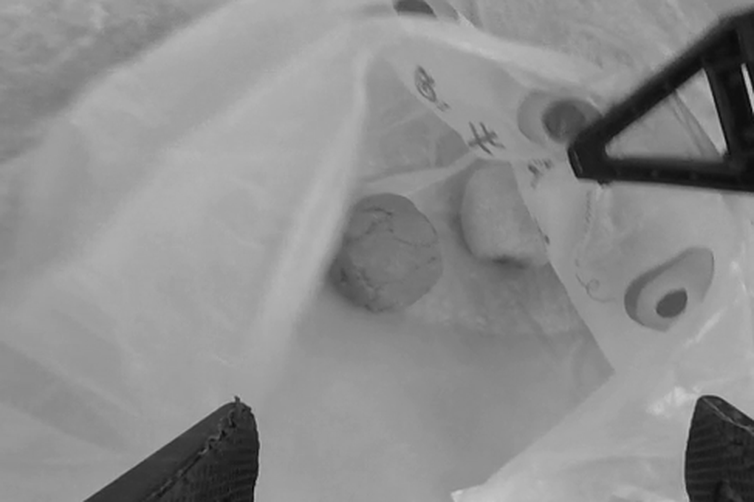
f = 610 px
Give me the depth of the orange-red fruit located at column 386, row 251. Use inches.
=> 11.7 inches
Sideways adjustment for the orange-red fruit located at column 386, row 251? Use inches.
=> Left by 1.6 inches
